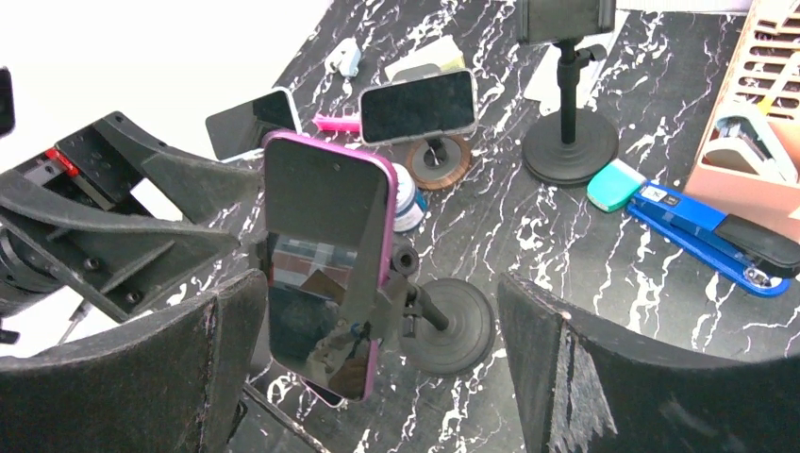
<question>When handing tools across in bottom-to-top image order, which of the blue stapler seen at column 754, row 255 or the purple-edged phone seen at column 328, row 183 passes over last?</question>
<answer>the purple-edged phone</answer>
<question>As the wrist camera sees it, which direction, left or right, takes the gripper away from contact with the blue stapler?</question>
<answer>left</answer>
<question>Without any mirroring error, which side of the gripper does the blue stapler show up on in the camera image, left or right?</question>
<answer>right</answer>
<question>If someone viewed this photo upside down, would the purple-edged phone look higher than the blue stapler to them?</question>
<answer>no</answer>
